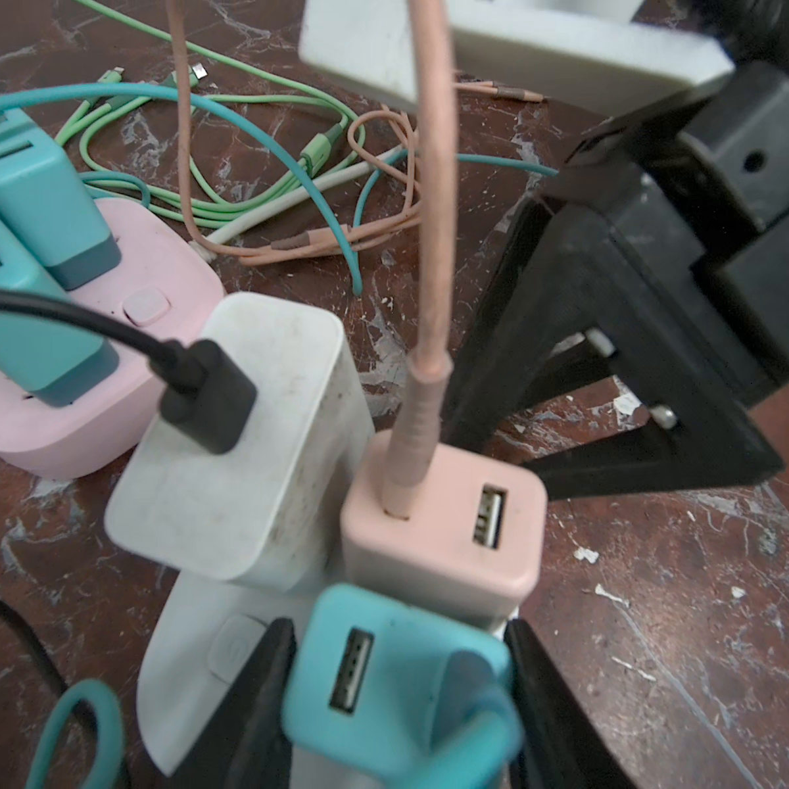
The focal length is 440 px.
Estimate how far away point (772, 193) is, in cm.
6.8
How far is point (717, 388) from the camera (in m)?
0.088
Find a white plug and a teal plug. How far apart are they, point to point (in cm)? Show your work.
White plug: pixel (234, 516), depth ≈ 7.9 cm
Teal plug: pixel (396, 694), depth ≈ 7.9 cm
Offset across the image ≈ 4.2 cm
Depth offset = 7.9 − 7.9 = 0.0 cm
Distance = √(offset across the image² + depth offset²) = √(4.2² + 0.0²) = 4.2 cm
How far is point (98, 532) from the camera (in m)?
0.162
